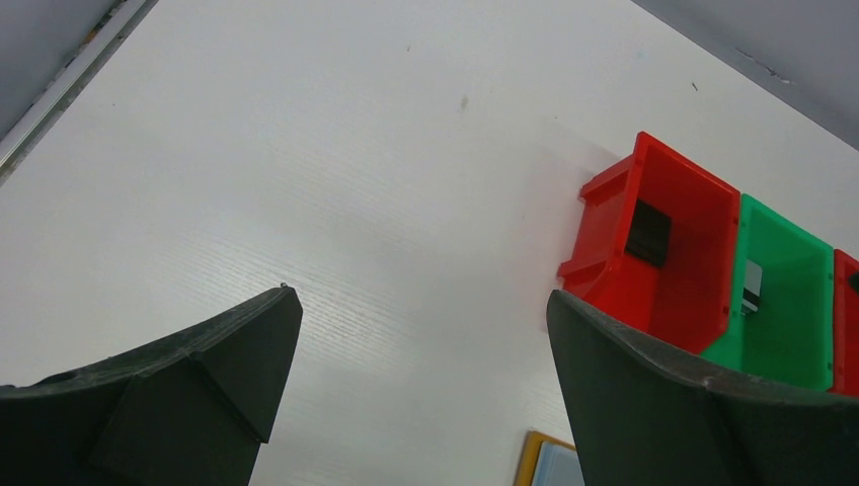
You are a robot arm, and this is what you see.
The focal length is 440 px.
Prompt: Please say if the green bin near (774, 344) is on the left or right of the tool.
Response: right

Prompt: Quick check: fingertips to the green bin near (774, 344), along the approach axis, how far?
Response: 11.8cm

